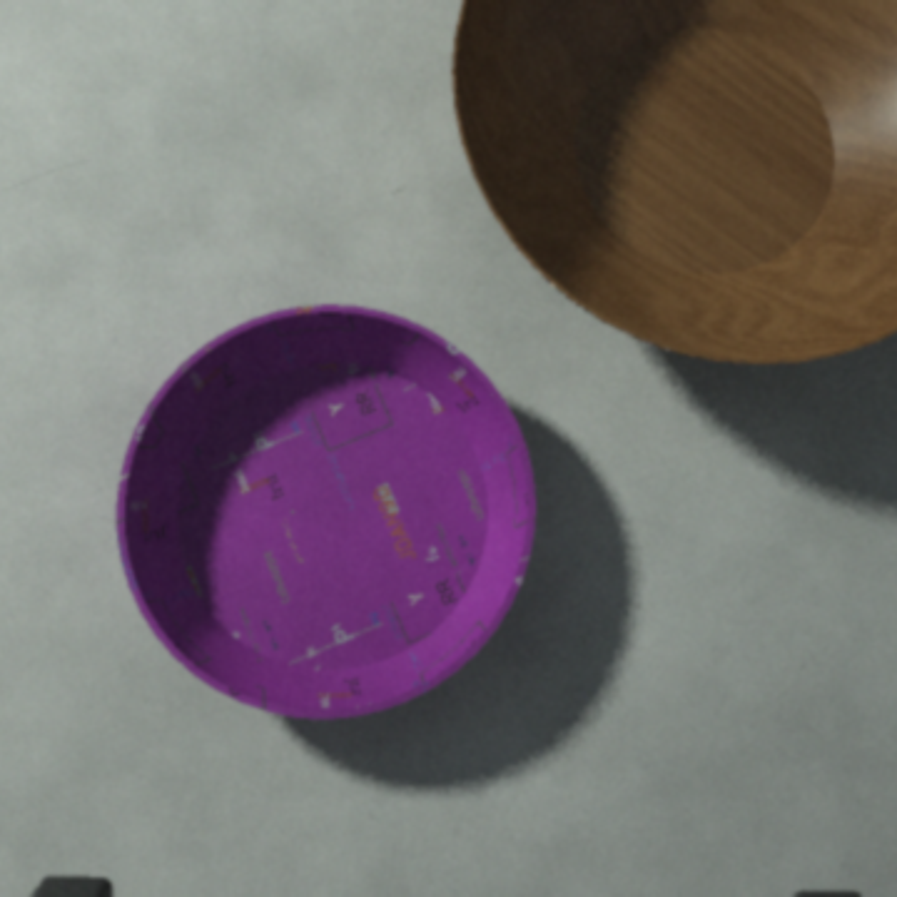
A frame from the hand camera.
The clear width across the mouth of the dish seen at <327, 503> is 4.7 inches.
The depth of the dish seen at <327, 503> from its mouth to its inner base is 0.8 inches.
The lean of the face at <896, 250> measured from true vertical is 48°.
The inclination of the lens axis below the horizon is 80°.
